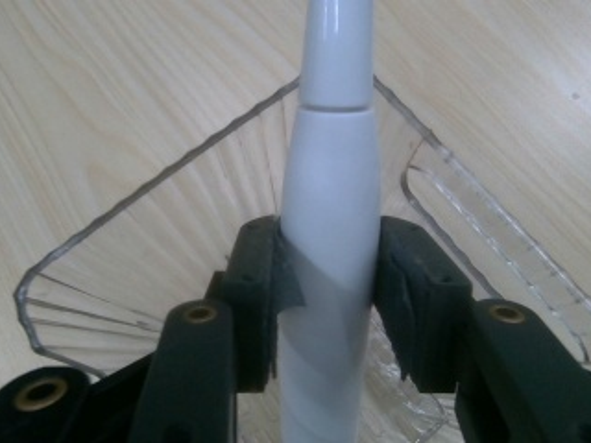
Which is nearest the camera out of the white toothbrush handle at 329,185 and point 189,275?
The white toothbrush handle at 329,185
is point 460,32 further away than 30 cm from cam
No
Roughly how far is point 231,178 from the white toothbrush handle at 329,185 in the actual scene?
~13.5 cm
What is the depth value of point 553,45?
~24.1 cm
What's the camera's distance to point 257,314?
~7.3 cm
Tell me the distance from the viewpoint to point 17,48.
~23.7 cm
